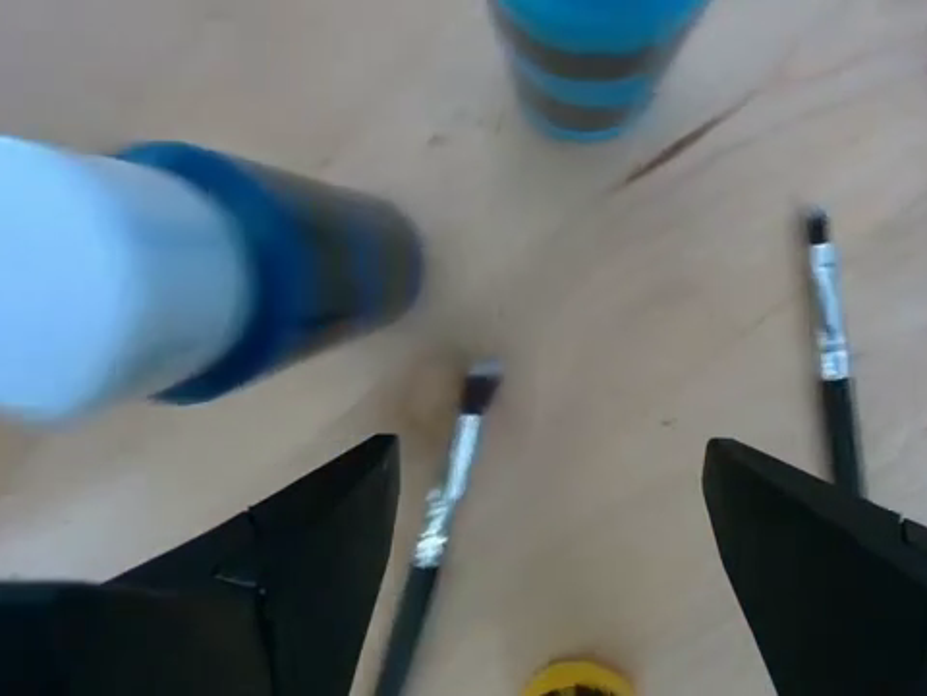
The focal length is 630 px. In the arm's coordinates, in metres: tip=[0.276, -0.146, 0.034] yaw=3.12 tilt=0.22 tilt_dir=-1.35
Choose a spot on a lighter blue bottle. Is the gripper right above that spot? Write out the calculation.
Lighter blue bottle: at (603, 60)
Going straight down, the gripper lands at: (544, 407)
Offset right in the image ≈ 0.006 m
Offset up in the image ≈ 0.060 m
Image right, in the arm's axes = (cos(yaw), sin(yaw)) = (cos(3.12), sin(3.12)) = (-1.000, 0.022)
Image up, in the arm's axes = (-sin(yaw), cos(yaw)) = (-0.022, -1.000)
Move = offset right * image right + offset up * image up = 0.006 * (-1.000, 0.022) + 0.060 * (-0.022, -1.000) = (-0.007, -0.060) m
Goal = tip + move = (0.276, -0.146) + (-0.007, -0.060) = (0.269, -0.206) m
Distance to move = sqrt((-0.007)^2 + (-0.060)^2) = 0.060 m
Lined up (within 0.02 m)? 0.060 >= 0.02, so no
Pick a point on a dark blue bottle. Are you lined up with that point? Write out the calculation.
Dark blue bottle: at (64, 273)
Going straight down, the gripper lands at: (544, 407)
Offset right in the image ≈ -0.045 m
Offset up in the image ≈ 0.033 m
Image right, in the arm's axes = (cos(yaw), sin(yaw)) = (cos(3.12), sin(3.12)) = (-1.000, 0.022)
Image up, in the arm's axes = (-sin(yaw), cos(yaw)) = (-0.022, -1.000)
Move = offset right * image right + offset up * image up = -0.045 * (-1.000, 0.022) + 0.033 * (-0.022, -1.000) = (0.044, -0.034) m
Goal = tip + move = (0.276, -0.146) + (0.044, -0.034) = (0.320, -0.180) m
Distance to move = sqrt(0.044^2 + (-0.034)^2) = 0.056 m
Lined up (within 0.02 m)? 0.056 >= 0.02, so no
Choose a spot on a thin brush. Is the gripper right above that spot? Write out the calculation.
Thin brush: at (450, 486)
Going straight down, the gripper lands at: (544, 407)
Offset right in the image ≈ -0.023 m
Offset up in the image ≈ -0.020 m
Image right, in the arm's axes = (cos(yaw), sin(yaw)) = (cos(3.12), sin(3.12)) = (-1.000, 0.022)
Image up, in the arm's axes = (-sin(yaw), cos(yaw)) = (-0.022, -1.000)
Move = offset right * image right + offset up * image up = -0.023 * (-1.000, 0.022) + (-0.020) * (-0.022, -1.000) = (0.023, 0.019) m
Goal = tip + move = (0.276, -0.146) + (0.023, 0.019) = (0.299, -0.127) m
Distance to move = sqrt(0.023^2 + 0.019^2) = 0.030 m
Lined up (within 0.02 m)? 0.030 >= 0.02, so no
